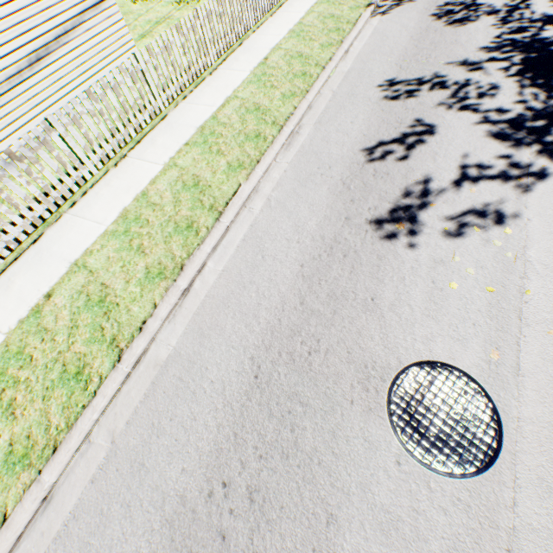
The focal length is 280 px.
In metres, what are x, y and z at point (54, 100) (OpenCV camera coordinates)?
(-5.95, -4.70, 7.39)

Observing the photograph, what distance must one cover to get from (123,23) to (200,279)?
367 inches

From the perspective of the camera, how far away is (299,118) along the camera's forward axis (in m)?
6.23

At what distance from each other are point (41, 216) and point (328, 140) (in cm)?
608

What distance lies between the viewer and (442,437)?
2.93 meters

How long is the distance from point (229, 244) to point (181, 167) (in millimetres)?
2328

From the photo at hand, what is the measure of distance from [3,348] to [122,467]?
8.65 ft

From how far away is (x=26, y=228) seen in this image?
5191 millimetres

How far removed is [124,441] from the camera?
3297 mm

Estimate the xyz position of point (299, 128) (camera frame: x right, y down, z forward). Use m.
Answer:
(0.51, -3.28, 6.12)

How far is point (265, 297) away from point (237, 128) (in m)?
4.29

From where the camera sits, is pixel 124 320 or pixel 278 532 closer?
pixel 278 532

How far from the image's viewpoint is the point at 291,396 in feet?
10.9

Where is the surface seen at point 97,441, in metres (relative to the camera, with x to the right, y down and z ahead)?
(-2.17, 1.99, 3.34)

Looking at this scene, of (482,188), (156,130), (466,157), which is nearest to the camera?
(482,188)

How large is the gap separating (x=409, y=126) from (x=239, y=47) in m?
6.15

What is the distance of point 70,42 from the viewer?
24.1ft

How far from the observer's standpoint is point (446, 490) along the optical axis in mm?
2707

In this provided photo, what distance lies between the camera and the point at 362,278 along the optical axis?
400 centimetres

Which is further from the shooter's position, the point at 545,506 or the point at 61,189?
the point at 61,189

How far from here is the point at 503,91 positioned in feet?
19.3

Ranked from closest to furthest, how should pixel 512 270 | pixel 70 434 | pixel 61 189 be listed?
pixel 70 434
pixel 512 270
pixel 61 189
